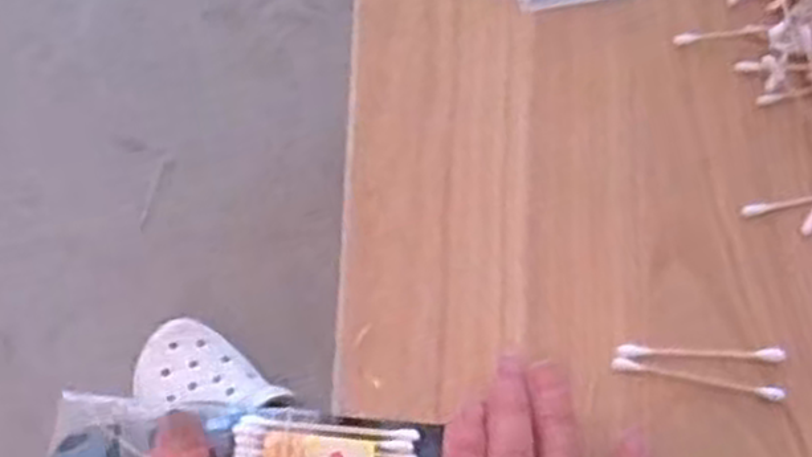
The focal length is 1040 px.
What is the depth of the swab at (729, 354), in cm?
44.1
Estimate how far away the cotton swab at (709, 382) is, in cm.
43.7
